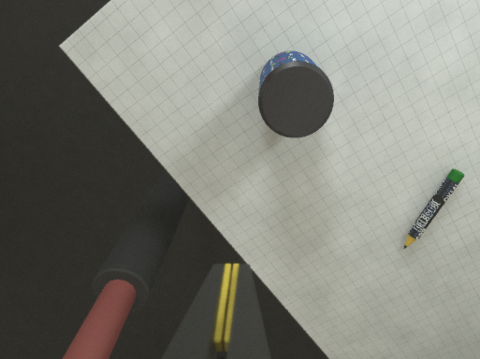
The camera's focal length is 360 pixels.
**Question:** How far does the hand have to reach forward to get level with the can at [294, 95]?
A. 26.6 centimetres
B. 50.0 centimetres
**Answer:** A

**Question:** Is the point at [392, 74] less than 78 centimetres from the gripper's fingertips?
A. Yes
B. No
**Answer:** A

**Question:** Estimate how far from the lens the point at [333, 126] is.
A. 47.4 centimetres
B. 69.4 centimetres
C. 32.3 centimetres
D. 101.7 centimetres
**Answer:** A

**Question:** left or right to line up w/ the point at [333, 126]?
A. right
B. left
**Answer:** A

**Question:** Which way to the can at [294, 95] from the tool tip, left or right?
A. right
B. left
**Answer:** A

